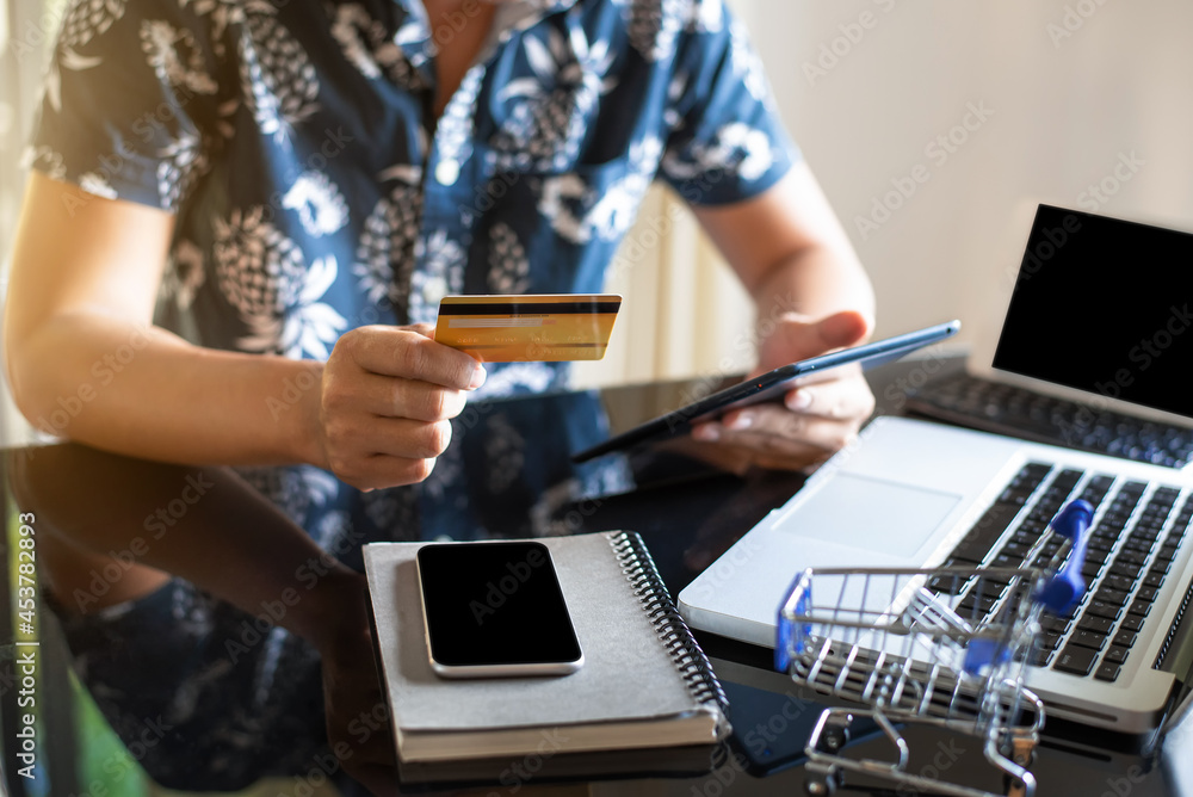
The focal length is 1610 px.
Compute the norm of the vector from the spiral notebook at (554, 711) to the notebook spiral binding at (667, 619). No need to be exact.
8cm

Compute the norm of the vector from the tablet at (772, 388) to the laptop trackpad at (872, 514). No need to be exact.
9cm

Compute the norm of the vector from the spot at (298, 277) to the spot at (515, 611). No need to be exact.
45cm

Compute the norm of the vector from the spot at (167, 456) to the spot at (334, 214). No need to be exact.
25cm

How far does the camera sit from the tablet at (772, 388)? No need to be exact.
87cm

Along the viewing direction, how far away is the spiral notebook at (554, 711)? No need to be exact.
64cm

